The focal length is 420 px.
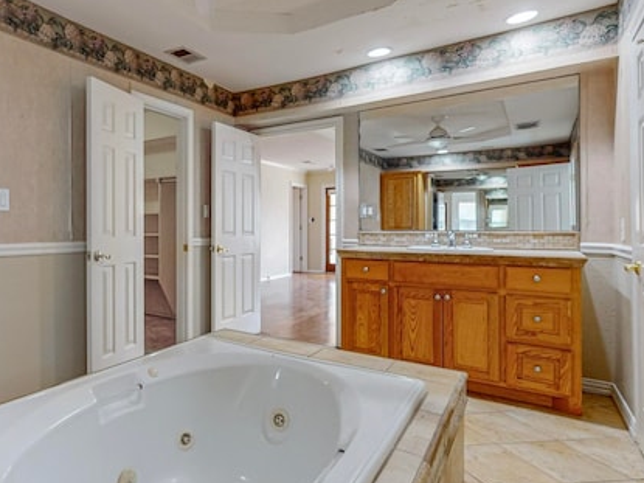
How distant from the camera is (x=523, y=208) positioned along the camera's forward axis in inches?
121

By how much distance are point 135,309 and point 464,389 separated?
6.88 feet

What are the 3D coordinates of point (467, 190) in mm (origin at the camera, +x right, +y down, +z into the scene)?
(1030, -383, 3241)

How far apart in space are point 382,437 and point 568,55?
2574 mm

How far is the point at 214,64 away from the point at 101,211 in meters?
1.51

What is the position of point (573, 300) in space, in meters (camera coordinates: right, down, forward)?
(1.28, 0.30, 2.44)

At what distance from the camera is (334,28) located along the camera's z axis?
8.63ft

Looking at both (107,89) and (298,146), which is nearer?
(107,89)

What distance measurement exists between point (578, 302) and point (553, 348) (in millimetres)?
280

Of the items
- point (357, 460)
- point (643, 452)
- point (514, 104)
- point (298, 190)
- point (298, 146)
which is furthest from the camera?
point (298, 190)

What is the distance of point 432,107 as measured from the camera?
3.24 meters

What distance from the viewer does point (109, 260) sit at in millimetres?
2464

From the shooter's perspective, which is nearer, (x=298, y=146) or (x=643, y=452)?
(x=643, y=452)

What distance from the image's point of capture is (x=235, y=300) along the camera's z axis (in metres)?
3.71

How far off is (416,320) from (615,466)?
1099mm

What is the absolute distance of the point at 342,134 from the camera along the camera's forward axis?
355 cm

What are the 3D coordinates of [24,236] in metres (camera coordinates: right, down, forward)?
(-1.69, -0.02, 2.12)

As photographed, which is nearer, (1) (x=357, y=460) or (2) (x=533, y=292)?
(1) (x=357, y=460)

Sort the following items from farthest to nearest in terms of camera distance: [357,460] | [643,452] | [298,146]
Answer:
[298,146] → [643,452] → [357,460]

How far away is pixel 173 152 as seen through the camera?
455 cm

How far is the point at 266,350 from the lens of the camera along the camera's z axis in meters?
1.75

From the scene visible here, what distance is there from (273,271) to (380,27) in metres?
5.76

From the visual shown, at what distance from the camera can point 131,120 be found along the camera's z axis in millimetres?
2628
